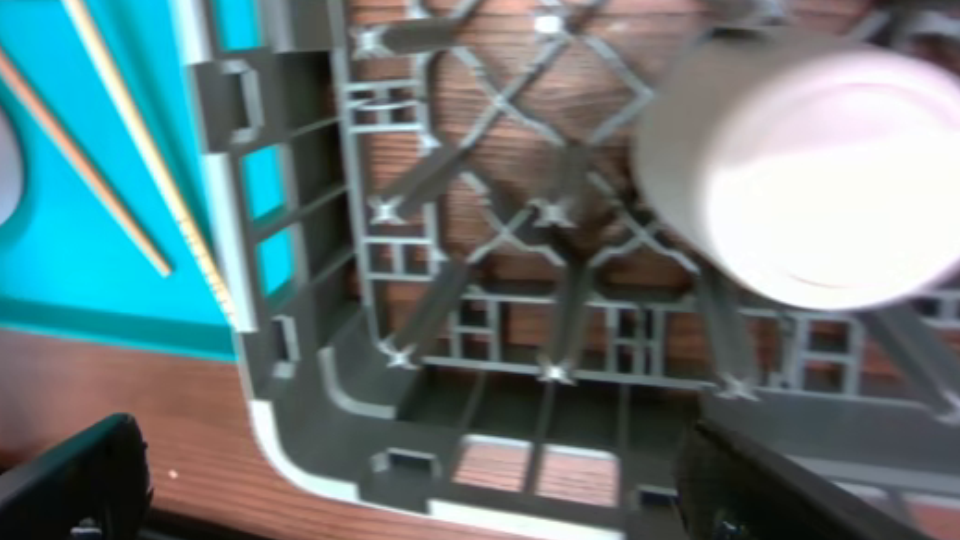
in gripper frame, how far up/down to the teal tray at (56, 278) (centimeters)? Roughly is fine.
down 12
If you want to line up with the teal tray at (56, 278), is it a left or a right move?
left
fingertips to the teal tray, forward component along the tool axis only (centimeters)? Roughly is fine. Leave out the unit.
27
